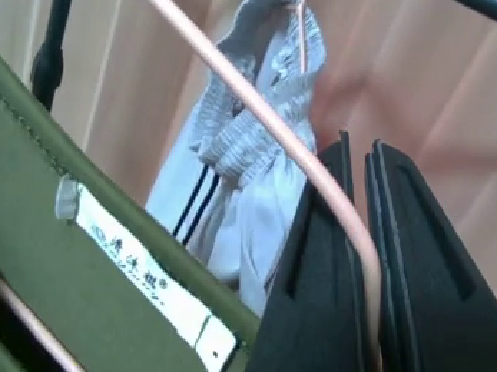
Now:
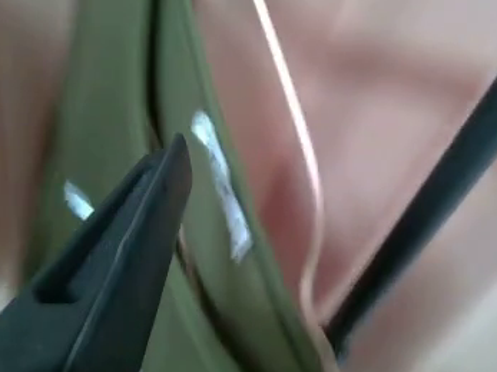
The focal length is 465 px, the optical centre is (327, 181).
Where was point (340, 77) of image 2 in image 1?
out of view
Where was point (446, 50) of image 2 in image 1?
out of view
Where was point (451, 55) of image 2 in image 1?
out of view
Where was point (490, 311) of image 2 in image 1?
out of view
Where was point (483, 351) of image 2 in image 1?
out of view
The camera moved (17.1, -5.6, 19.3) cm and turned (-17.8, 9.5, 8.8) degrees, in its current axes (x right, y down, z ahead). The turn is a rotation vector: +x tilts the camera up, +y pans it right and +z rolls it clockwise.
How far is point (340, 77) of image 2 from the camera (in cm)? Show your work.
Same point in image 1: out of view, so can't triangulate
Estimated depth ~ 40.9 cm
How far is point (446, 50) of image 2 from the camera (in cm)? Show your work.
Same point in image 1: out of view, so can't triangulate
Estimated depth ~ 38.0 cm
